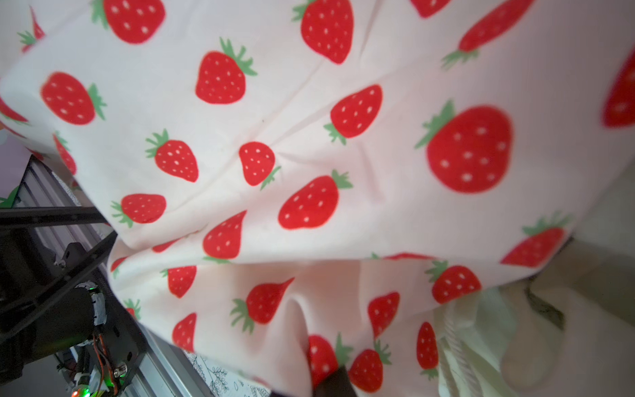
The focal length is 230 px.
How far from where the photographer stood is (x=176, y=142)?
104mm

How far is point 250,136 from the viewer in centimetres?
10.3

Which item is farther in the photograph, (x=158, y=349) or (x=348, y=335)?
(x=158, y=349)

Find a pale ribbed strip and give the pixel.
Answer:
[458,346]

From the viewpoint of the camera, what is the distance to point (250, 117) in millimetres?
101

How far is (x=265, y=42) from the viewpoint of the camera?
0.09 meters

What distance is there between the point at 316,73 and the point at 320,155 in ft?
0.10

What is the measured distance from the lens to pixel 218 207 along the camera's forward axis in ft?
0.35

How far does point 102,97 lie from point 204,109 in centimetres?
3.9

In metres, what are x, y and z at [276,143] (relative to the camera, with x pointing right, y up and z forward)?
(-0.018, 0.022, 0.099)

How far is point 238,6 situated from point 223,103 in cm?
3.5

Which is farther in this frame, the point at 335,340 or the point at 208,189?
the point at 208,189

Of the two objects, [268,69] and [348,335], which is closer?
[348,335]

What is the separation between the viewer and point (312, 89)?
92mm

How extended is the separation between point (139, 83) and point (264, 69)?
53 mm

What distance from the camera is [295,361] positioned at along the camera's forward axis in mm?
66

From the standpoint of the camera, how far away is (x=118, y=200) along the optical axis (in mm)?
111

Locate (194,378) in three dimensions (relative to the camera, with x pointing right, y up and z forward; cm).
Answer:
(-12.9, -17.4, 23.7)
